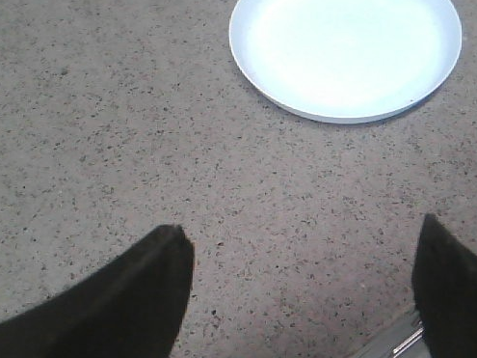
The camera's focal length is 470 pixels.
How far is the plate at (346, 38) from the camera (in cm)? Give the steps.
Actual span ≈ 18.1 cm
Opposite edges: (229, 38), (461, 38)
Span in pixels = 461 - 229 = 232 px
Distance = focal length · actual span / span in pixels = 470 · 18.1 / 232 = 36.7 cm
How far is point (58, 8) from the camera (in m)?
0.423
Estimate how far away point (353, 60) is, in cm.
37.6
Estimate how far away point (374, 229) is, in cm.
30.0
